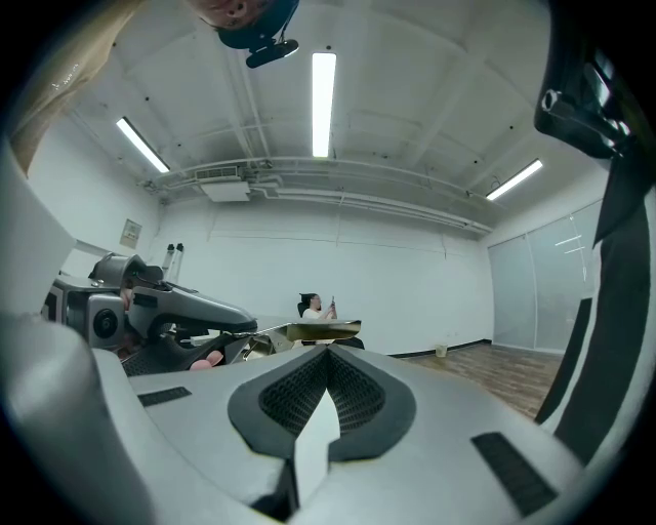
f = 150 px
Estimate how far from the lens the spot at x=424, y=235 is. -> Approx. 298.8 centimetres.
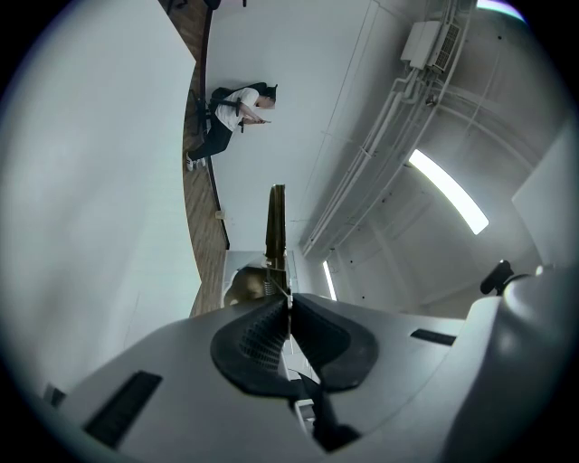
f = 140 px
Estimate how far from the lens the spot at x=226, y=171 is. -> Approx. 243.1 centimetres.
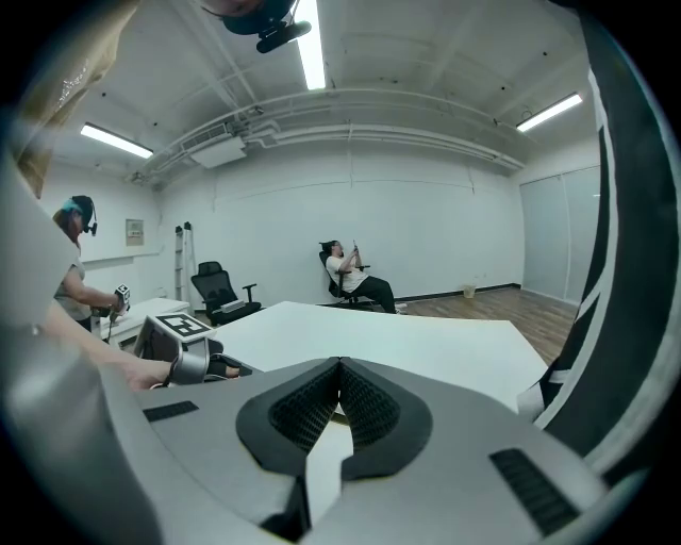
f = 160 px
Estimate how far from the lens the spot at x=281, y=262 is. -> Approx. 256.6 centimetres.
